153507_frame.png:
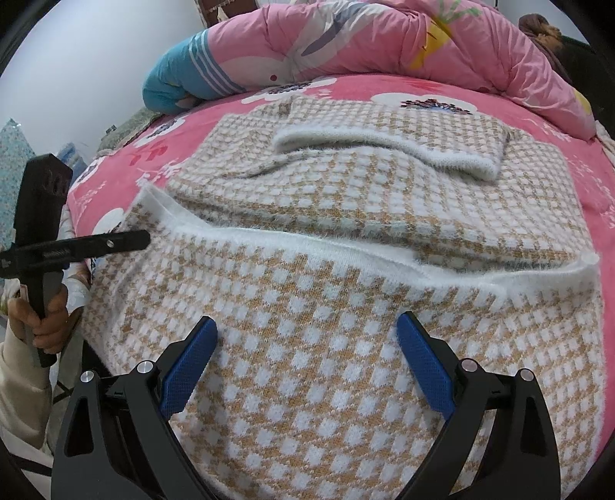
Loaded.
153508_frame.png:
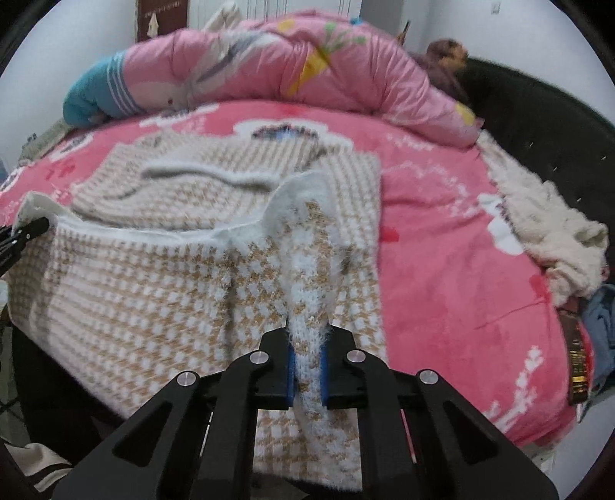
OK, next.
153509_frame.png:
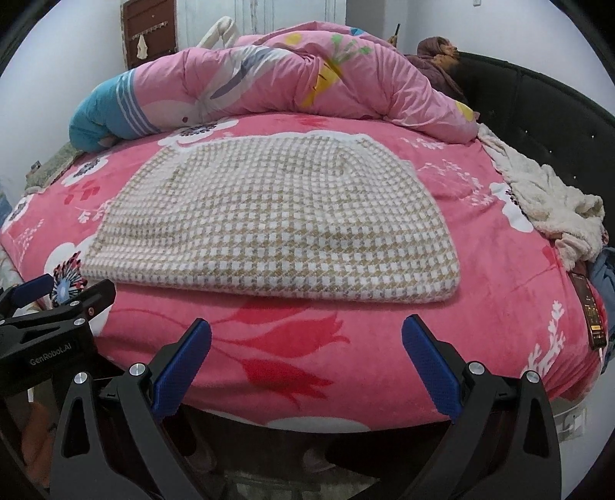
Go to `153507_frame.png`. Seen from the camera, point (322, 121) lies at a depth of 21 cm.
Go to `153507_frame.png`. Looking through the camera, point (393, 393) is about 8 cm away.
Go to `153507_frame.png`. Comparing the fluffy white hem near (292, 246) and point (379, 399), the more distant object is the fluffy white hem near (292, 246).
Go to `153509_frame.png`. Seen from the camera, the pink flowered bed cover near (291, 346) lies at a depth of 20 cm.
